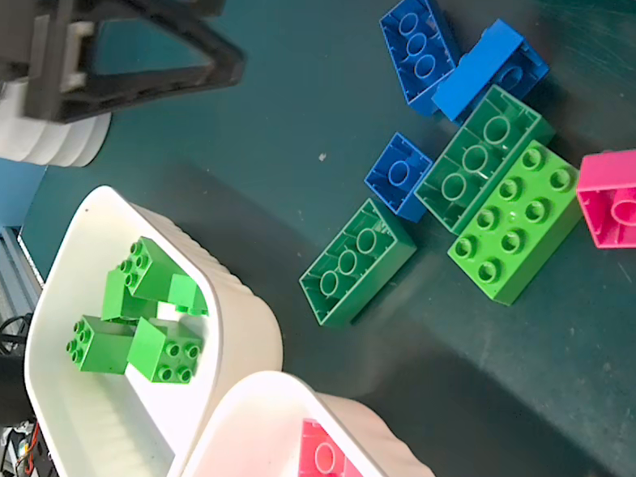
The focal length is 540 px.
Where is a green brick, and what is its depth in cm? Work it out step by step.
Position in the image: (531, 210)
Edges: (474, 281), (569, 163)
Size in the image = √((569 − 474)² + (281 − 163)²) = 151 px
Real size ≈ 6.2 cm
Depth = focal length × real size ÷ size in the image = 540 × 6.2 ÷ 151 = 22.2 cm
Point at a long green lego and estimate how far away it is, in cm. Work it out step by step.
Position in the image: (369, 250)
Edges: (313, 311), (396, 219)
Size in the image = √((396 − 313)² + (311 − 219)²) = 124 px
Real size ≈ 6.8 cm
Depth = focal length × real size ÷ size in the image = 540 × 6.8 ÷ 124 = 29.6 cm
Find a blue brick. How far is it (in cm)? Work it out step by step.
Position in the image: (402, 166)
Edges: (387, 206), (423, 154)
Size in the image = √((423 − 387)² + (206 − 154)²) = 63 px
Real size ≈ 3.3 cm
Depth = focal length × real size ÷ size in the image = 540 × 3.3 ÷ 63 = 28.3 cm
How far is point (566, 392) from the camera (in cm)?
22.6
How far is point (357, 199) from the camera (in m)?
0.33
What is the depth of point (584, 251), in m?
0.23
